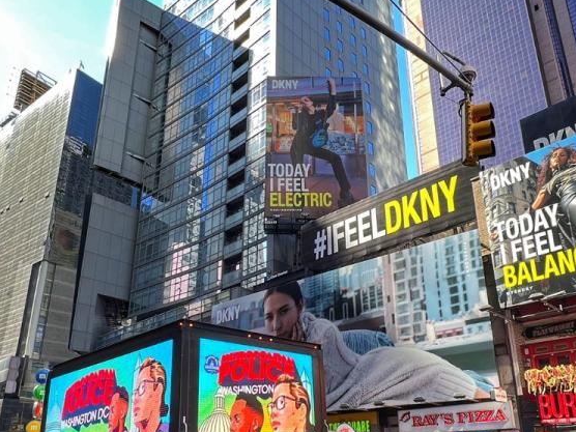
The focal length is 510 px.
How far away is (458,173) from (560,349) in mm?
11959

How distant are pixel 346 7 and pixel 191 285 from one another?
52308 mm

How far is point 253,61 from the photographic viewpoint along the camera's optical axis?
215 ft

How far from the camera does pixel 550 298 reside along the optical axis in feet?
76.9

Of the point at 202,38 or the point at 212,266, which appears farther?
the point at 202,38

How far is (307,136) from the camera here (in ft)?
146

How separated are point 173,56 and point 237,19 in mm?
14587

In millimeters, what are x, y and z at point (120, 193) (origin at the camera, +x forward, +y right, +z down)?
(73480, -23331, -2710)

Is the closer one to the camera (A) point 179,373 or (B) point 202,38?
(A) point 179,373

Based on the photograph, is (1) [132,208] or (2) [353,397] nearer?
(2) [353,397]

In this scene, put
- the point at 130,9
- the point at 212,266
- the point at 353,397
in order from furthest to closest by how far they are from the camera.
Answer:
the point at 130,9 > the point at 212,266 > the point at 353,397

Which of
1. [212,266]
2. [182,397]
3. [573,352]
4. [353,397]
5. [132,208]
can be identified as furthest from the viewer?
[132,208]

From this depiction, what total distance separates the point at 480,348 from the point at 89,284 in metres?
51.2

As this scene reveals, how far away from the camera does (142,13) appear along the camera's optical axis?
3364 inches

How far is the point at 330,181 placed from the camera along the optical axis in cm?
4297

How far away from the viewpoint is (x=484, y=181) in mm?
28682

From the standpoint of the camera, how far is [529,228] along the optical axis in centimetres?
2535

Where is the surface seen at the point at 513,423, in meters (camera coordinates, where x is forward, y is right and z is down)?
(23.36, 11.07, 10.17)

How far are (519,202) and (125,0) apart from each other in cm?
7578

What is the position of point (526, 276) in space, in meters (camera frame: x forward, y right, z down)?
(24.34, 11.72, 3.02)

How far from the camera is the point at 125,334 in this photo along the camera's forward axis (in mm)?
60232

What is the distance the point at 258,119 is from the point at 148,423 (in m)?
55.1

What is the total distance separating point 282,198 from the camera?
41730 mm
